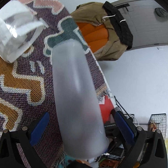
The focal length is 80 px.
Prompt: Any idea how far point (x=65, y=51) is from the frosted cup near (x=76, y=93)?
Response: 6.9 centimetres

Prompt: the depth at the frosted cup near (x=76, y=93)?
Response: 10.6 centimetres

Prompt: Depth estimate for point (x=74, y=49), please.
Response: 12.1 centimetres

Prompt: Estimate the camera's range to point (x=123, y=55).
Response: 113.0 centimetres

